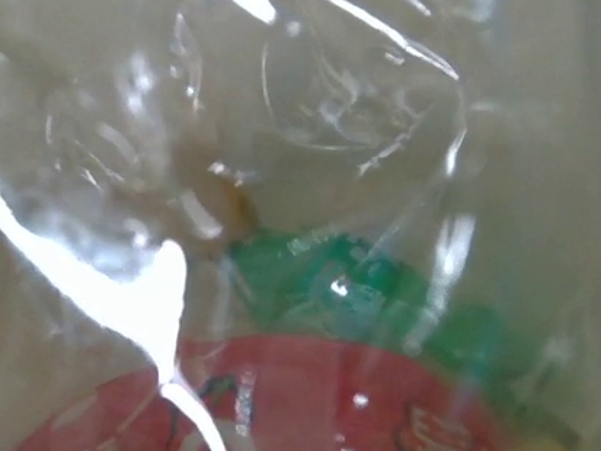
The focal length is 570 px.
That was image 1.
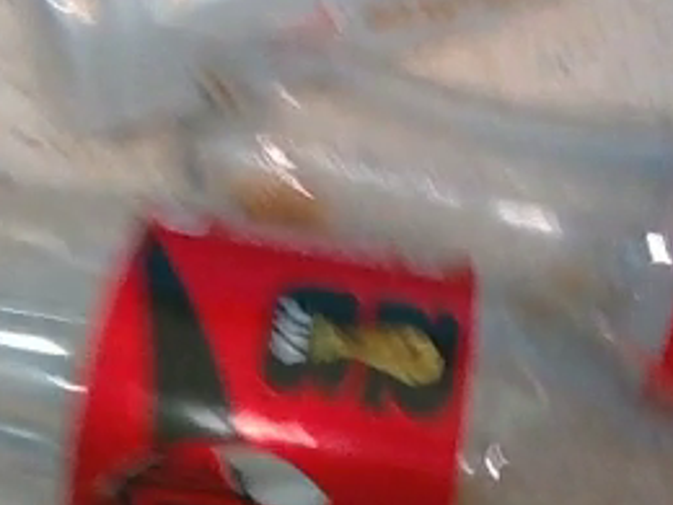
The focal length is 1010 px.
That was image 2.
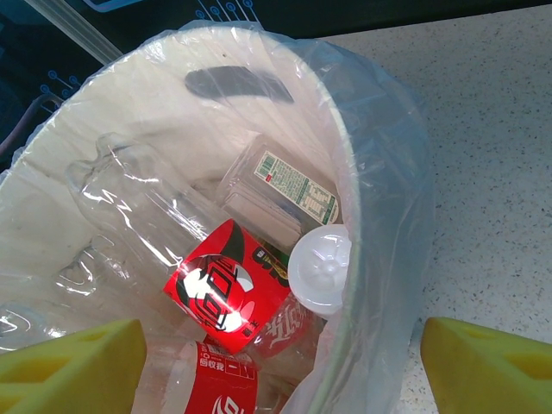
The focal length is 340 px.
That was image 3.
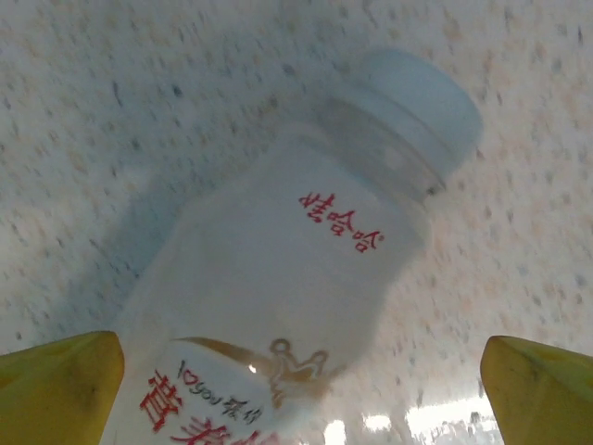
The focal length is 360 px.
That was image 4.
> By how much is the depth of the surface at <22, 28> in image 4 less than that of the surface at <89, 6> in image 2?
9.3 centimeters
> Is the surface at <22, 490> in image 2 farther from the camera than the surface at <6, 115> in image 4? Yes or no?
yes
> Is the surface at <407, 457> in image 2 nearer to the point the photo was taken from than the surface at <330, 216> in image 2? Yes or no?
yes
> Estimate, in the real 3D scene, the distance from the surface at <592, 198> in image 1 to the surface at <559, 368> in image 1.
about 9.0 centimeters
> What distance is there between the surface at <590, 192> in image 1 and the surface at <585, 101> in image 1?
about 5.1 centimeters
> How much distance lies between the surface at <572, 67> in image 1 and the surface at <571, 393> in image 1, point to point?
about 17.3 centimeters
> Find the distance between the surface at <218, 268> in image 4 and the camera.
about 10.7 centimeters
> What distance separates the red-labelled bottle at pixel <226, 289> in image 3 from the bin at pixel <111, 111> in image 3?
about 15.6 centimeters
